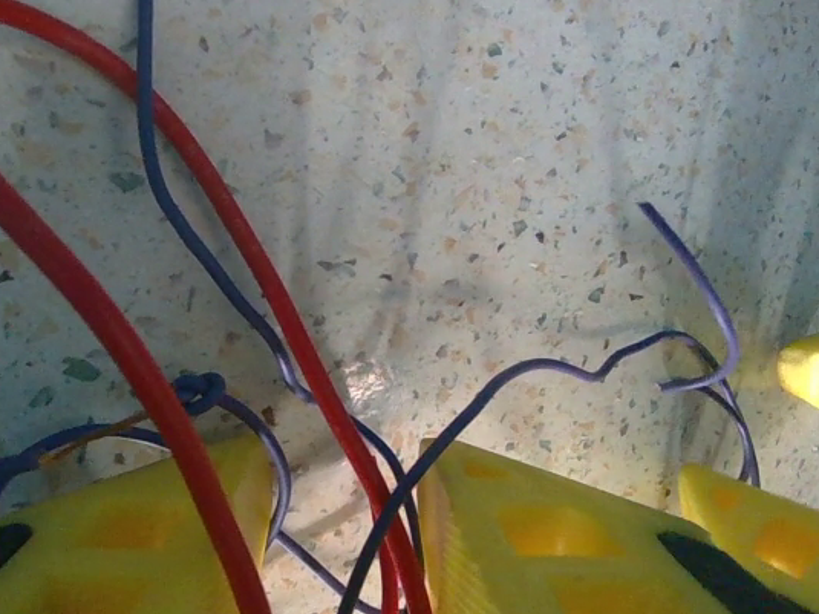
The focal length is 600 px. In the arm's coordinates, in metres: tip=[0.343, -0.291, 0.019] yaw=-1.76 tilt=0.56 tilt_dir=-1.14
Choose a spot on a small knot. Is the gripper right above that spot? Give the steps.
Small knot: pixel (198, 391)
Where the gripper would land: (338, 467)
Error right in the picture: about -0.020 m
Error up in the picture: about 0.014 m
Picture right, in the arm's axes = (cos(yaw), sin(yaw)) = (cos(-1.76), sin(-1.76)) = (-0.188, -0.982)
Picture up, in the arm's axes = (-sin(yaw), cos(yaw)) = (0.982, -0.188)
Move = error right * picture right + error up * picture up = -0.020 * (-0.188, -0.982) + 0.014 * (0.982, -0.188) = (0.018, 0.017) m
New position = tip + move = (0.343, -0.291) + (0.018, 0.017) = (0.361, -0.274) m
Length of the move = sqrt(0.018^2 + 0.017^2) = 0.025 m
Lined up (within 0.02 m)? 0.025 >= 0.02, so no
